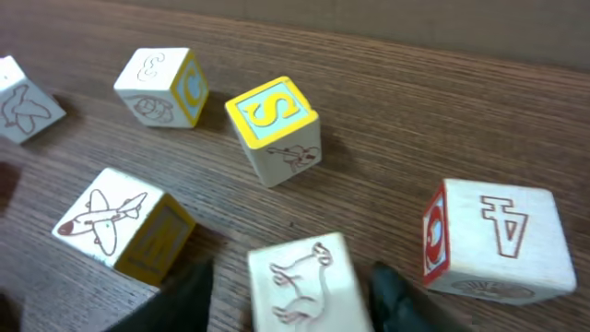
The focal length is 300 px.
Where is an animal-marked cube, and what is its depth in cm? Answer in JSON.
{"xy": [496, 254], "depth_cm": 8.3}
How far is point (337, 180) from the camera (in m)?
0.14
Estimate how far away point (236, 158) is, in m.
0.15
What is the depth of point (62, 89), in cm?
19.2
